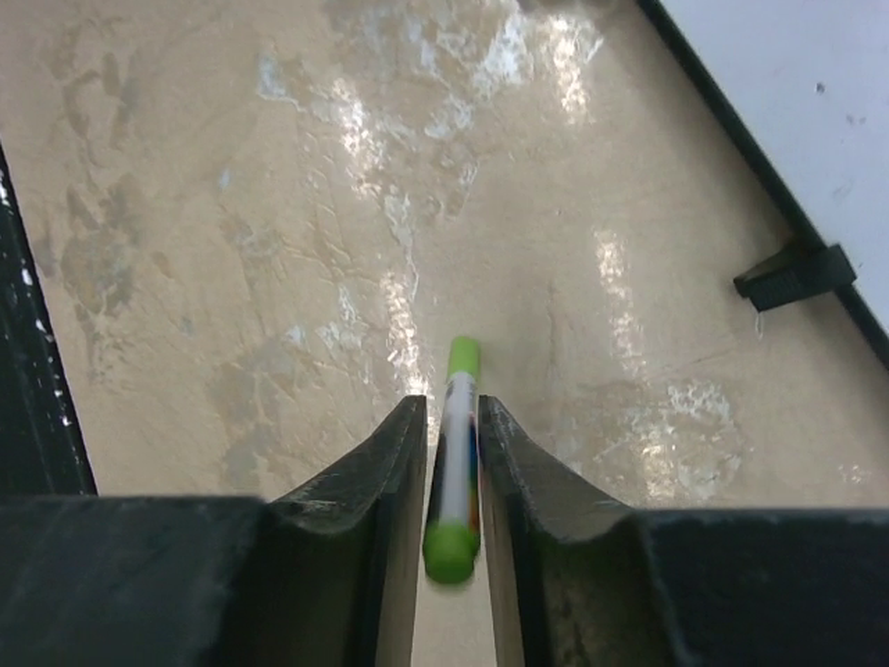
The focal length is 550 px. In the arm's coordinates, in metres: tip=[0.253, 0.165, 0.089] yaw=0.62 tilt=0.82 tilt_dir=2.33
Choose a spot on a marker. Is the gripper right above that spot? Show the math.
Marker: at (452, 541)
Going straight down, the gripper lands at: (450, 407)
Gap right in the picture ≈ 0.010 m
Gap up in the picture ≈ -0.011 m
Picture right, in the arm's axes = (cos(yaw), sin(yaw)) = (cos(0.62), sin(0.62)) = (0.814, 0.581)
Picture up, in the arm's axes = (-sin(yaw), cos(yaw)) = (-0.581, 0.814)
Move = gap right × picture right + gap up × picture up = 0.010 × (0.814, 0.581) + (-0.011) × (-0.581, 0.814) = (0.015, -0.003) m
Goal = tip + move = (0.253, 0.165) + (0.015, -0.003) = (0.268, 0.162) m
Distance to move = √(0.015² + (-0.003)²) = 0.015 m
Lined up (within 0.02 m)? 0.015 < 0.02, so yes
